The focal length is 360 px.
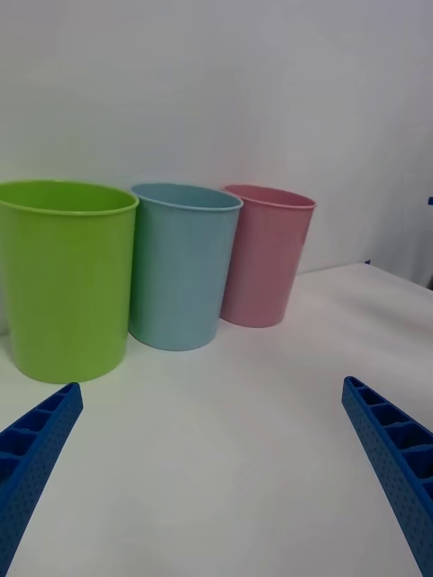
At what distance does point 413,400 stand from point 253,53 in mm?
600

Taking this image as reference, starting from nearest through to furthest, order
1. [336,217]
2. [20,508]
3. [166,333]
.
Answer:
[20,508]
[166,333]
[336,217]

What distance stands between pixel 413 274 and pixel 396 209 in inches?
15.29

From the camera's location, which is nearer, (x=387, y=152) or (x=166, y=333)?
(x=166, y=333)

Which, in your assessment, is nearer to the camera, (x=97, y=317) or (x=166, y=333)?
(x=97, y=317)

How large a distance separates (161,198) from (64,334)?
10.79 inches

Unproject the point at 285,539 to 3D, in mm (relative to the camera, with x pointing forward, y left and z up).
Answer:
(309, -62, -219)

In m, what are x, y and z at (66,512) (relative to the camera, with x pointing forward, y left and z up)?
(0.304, 0.129, -0.193)

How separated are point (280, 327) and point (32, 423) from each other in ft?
1.825

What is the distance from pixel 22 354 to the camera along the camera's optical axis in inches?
16.87

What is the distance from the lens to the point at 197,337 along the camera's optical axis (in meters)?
0.544

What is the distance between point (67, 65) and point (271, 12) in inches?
13.69

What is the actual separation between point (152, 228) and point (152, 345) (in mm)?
184

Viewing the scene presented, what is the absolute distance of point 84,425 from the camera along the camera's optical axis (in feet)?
1.279

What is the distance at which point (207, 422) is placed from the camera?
0.419m

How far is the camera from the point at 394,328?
0.707 m

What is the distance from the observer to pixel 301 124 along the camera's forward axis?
2.351 feet

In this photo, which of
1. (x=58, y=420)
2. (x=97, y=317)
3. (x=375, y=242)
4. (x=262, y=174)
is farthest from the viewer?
(x=375, y=242)

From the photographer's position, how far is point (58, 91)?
449 mm

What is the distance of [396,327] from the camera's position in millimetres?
713

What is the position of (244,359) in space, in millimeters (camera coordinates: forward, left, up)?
(548, -46, -106)

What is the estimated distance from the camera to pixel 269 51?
60.0 cm
